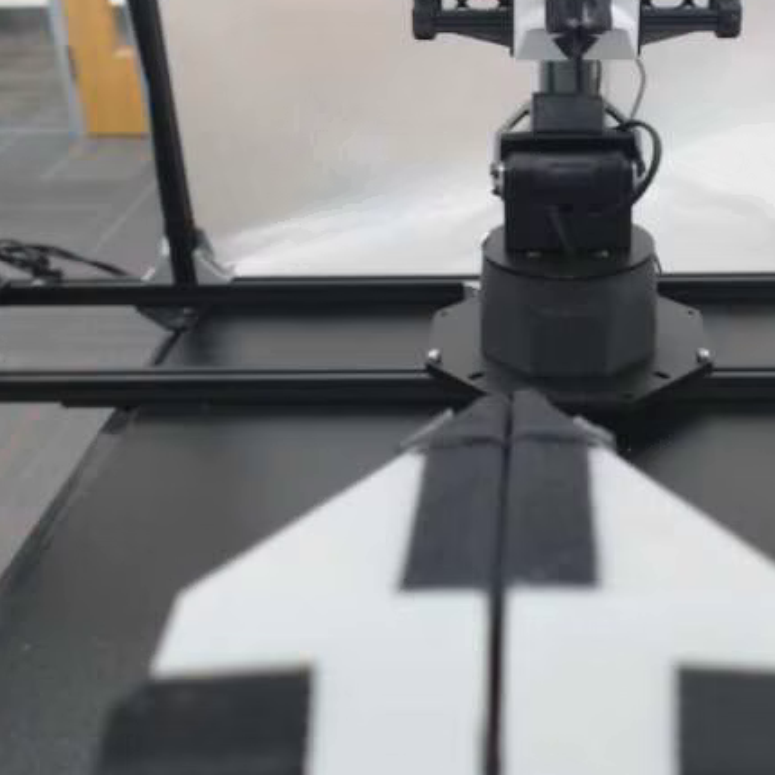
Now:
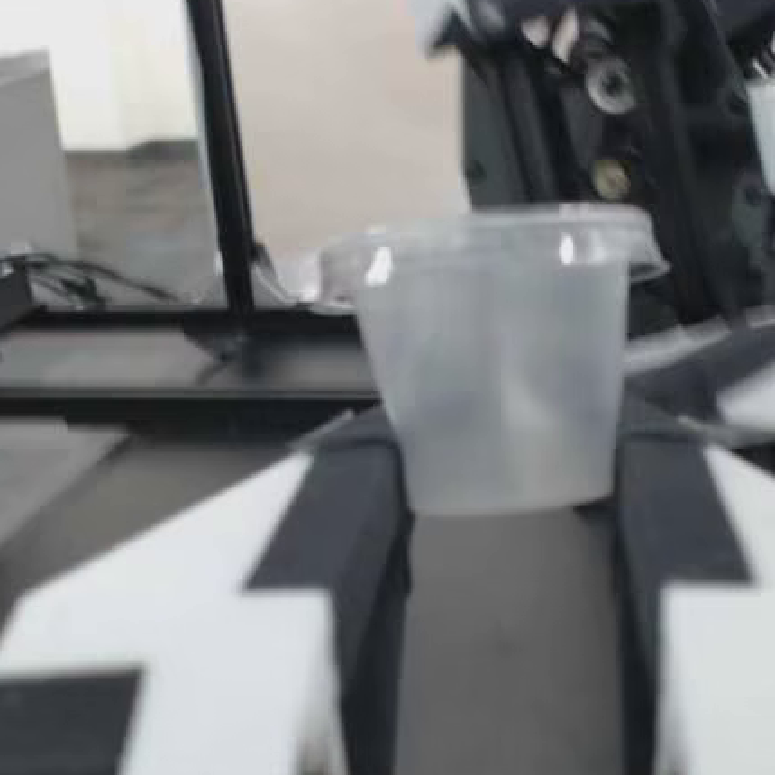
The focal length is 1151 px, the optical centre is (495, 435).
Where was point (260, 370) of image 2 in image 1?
[209, 341]
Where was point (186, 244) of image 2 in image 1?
[44, 126]
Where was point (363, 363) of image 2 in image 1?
[298, 336]
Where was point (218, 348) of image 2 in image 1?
[168, 320]
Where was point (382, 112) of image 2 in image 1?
[299, 113]
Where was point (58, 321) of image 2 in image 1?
[20, 297]
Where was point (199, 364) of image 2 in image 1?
[154, 337]
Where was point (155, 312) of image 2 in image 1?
[108, 287]
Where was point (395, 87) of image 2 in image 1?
[310, 92]
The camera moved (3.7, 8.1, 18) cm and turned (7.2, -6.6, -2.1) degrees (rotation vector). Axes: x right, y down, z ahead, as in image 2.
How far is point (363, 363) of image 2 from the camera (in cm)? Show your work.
In image 1: (298, 336)
Lens distortion: small
Corrected for the turn = (298, 336) rotated by (-7.2, 6.6, 2.1) degrees = (434, 477)
Parallax in y = 477 - 363 = 114 px
Pixels from centre = 477 - 435 = 42 px
Depth = (focal length * move down - pixels from centre * move ahead) / parallax = (1151 * 8.1 - 42 * 18) / 114 = (9323.1 - 756) / 114 = 8567.1 / 114 = 75.2 cm
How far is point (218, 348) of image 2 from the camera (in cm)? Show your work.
In image 1: (168, 320)
Lens distortion: small
Corrected for the turn = (168, 320) rotated by (-7.2, 6.6, 2.1) degrees = (310, 457)
Parallax in y = 457 - 348 = 109 px
Pixels from centre = 457 - 435 = 22 px
Depth = (focal length * move down - pixels from centre * move ahead) / parallax = (1151 * 8.1 - 22 * 18) / 109 = (9323.1 - 396) / 109 = 8927.1 / 109 = 81.9 cm
